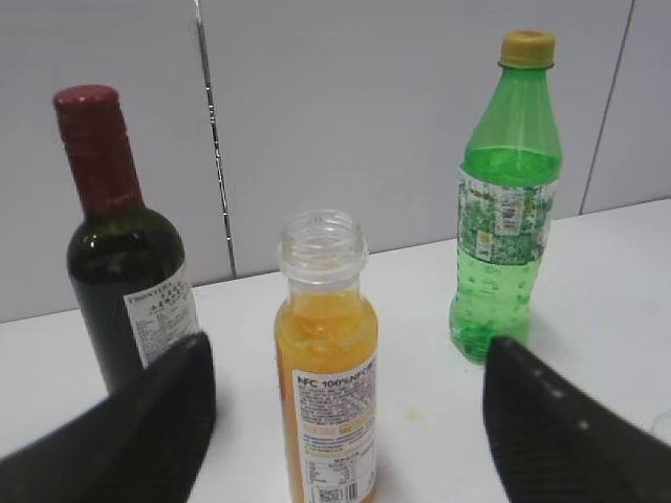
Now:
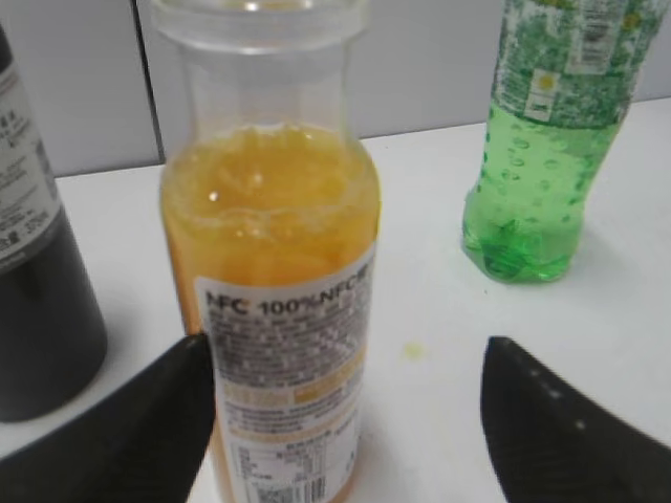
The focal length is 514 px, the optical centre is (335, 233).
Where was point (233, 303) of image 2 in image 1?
[310, 382]
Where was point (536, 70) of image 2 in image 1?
[478, 231]
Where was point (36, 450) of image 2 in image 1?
on the gripper
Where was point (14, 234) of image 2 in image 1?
hidden
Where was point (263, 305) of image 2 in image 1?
[324, 382]
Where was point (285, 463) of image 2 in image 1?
[334, 471]
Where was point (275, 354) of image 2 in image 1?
[329, 407]
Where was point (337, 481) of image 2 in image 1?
[364, 489]
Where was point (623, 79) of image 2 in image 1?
[531, 236]
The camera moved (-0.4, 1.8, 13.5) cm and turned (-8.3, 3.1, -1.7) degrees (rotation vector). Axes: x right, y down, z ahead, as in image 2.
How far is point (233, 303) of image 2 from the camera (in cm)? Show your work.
Same point in image 1: (310, 382)
Lens distortion: small
With the camera's turn undone = (310, 382) rotated by (8.3, -3.1, 1.7) degrees = (280, 303)
Shift in x = 280 - 233 = 47 px
Pixels from centre = 280 - 335 = -55 px
Depth = (focal length * move right - pixels from centre * move ahead) / shift = (514 * (-0.4) - (-55) * 13.5) / 47 = (-205.6 - (-742.5)) / 47 = 536.9 / 47 = 11.4 cm
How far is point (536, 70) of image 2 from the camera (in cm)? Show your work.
Same point in image 1: (478, 231)
Lens distortion: small
With the camera's turn undone = (478, 231) rotated by (8.3, -3.1, 1.7) degrees = (451, 160)
Shift in y = 160 - 70 = 90 px
Pixels from centre = 160 - 233 = -73 px
Depth = (focal length * move down - pixels from centre * move ahead) / shift = (514 * 1.8 - (-73) * 13.5) / 90 = (925.2 - (-985.5)) / 90 = 1910.7 / 90 = 21.2 cm
